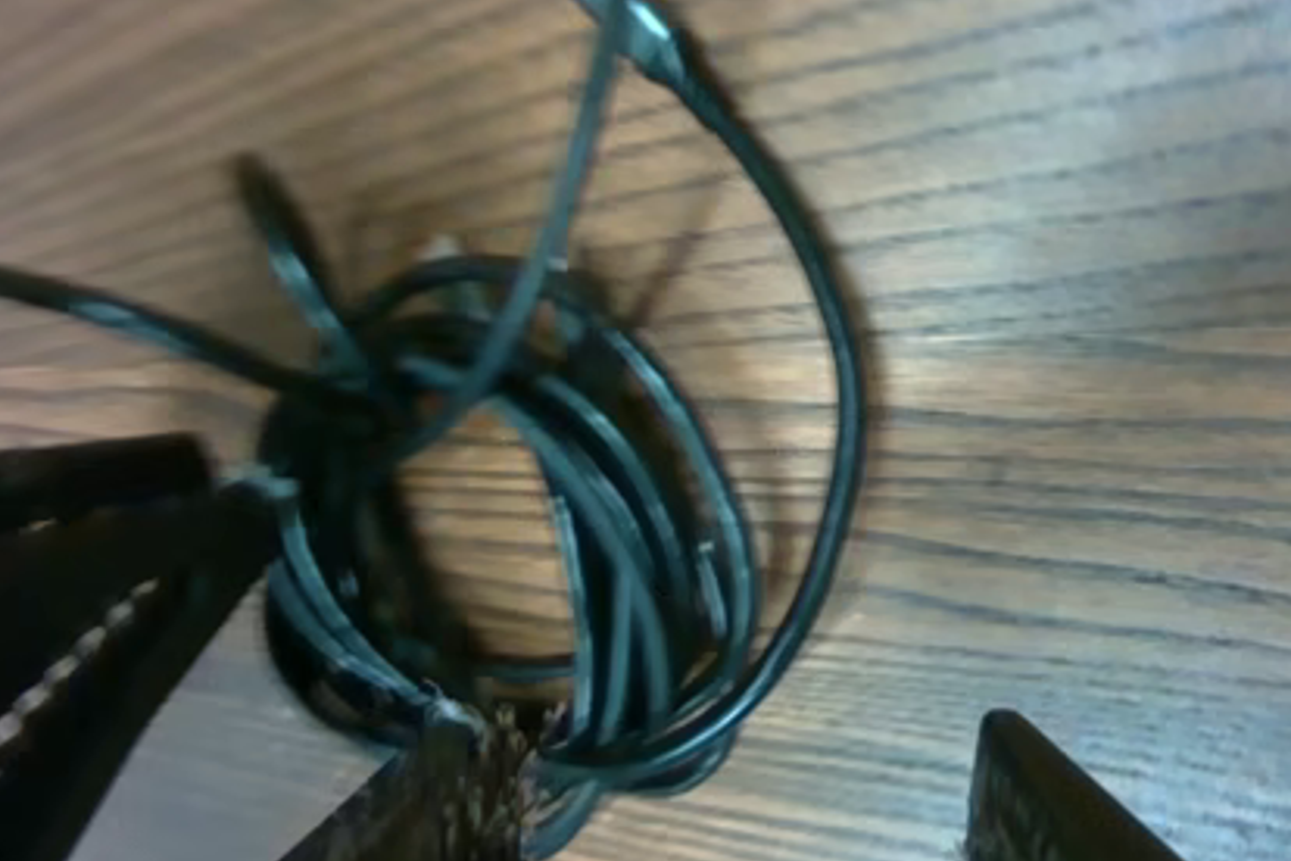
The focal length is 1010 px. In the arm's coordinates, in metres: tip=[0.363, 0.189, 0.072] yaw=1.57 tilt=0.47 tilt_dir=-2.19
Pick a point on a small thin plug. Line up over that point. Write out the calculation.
Small thin plug: at (653, 48)
Spot straight below the gripper: (942, 525)
Gap right in the picture ≈ -0.053 m
Gap up in the picture ≈ 0.079 m
Picture right, in the arm's axes = (cos(yaw), sin(yaw)) = (cos(1.57), sin(1.57)) = (0.001, 1.000)
Picture up, in the arm's axes = (-sin(yaw), cos(yaw)) = (-1.000, 0.001)
Move = gap right × picture right + gap up × picture up = -0.053 × (0.001, 1.000) + 0.079 × (-1.000, 0.001) = (-0.079, -0.053) m
Goal = tip + move = (0.363, 0.189) + (-0.079, -0.053) = (0.284, 0.136) m
Distance to move = √((-0.079)² + (-0.053)²) = 0.095 m
Lined up before moving (within 0.02 m)? 0.095 ≥ 0.02, so no
